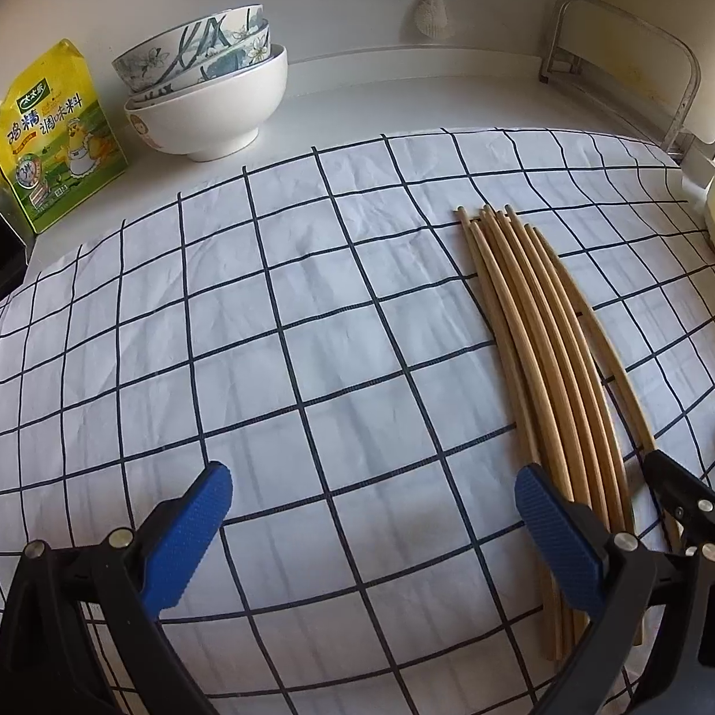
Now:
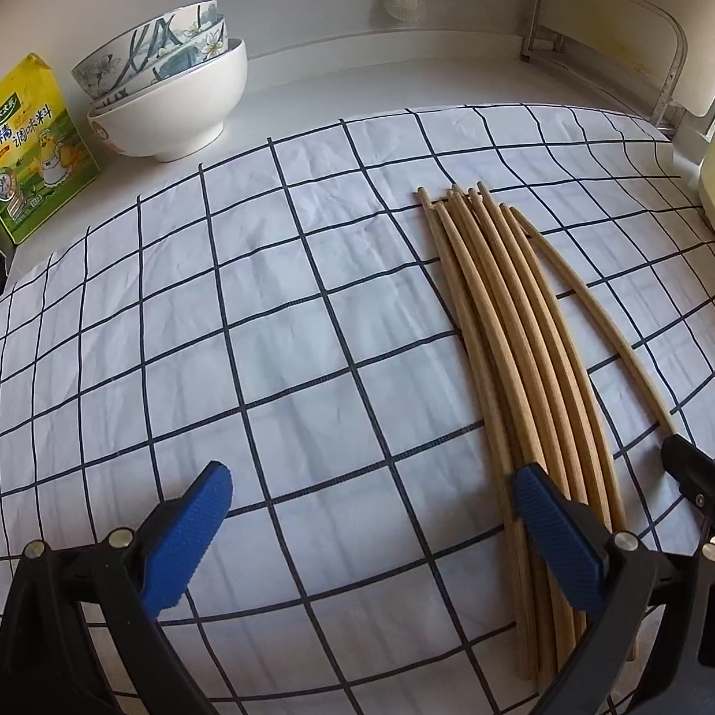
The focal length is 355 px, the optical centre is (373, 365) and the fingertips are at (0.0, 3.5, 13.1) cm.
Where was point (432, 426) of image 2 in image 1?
[478, 425]
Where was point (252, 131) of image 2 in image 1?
[286, 138]
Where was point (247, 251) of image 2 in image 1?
[297, 256]
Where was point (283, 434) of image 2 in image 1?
[341, 430]
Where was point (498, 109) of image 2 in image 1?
[526, 134]
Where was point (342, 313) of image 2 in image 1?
[394, 320]
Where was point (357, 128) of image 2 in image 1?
[399, 144]
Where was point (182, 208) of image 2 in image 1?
[226, 209]
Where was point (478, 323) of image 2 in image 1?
[510, 336]
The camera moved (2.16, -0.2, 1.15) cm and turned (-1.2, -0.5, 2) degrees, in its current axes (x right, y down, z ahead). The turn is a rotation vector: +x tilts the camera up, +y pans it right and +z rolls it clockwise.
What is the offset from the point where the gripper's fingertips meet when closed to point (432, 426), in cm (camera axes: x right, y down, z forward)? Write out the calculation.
Match in image 1: (478, 425)
Lens distortion: small
Without the rotation = (478, 425) rotated by (1.2, 0.5, -2) degrees = (483, 414)
Parallax in x = 483 − 432 = 51 px
Pixels from centre = 483 − 373 = 110 px
Depth = (focal length × move right − pixels from centre × move ahead) / parallax = (355 × 2.16 − 110 × 1.15) / 51 = (766.8 − 126.5) / 51 = 640.3 / 51 = 12.6 cm
Right of the camera = (x − centre x) × depth / focal length = (432 − 373) × 12.6 / 355 = 2.1 cm
Down from the camera = (y − centre y) × depth / focal length = (426 − 365) × 12.6 / 355 = 2.2 cm
From the fingertips = (right, down, depth) − fingertips = (2.1, 2.2, 12.6) − (0.0, 3.5, 13.1) = (2.1, -1.3, -0.5) cm
If I closed now, would that point be between the fingertips? maybe
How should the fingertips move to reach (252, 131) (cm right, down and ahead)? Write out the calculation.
Match in image 1: (286, 138)
Lens distortion: too large to triangulate
Depth ≈ 21.2 cm
Right of the camera ≈ -9.1 cm
Down from the camera ≈ -17.6 cm
From the fingertips = (right, down, depth) − fingertips = (-9.1, -17.6, 21.2) − (0.0, 3.5, 13.1) = (-9.1, -21.1, 8.1) cm
If I closed now, would that point be between the fingertips? no
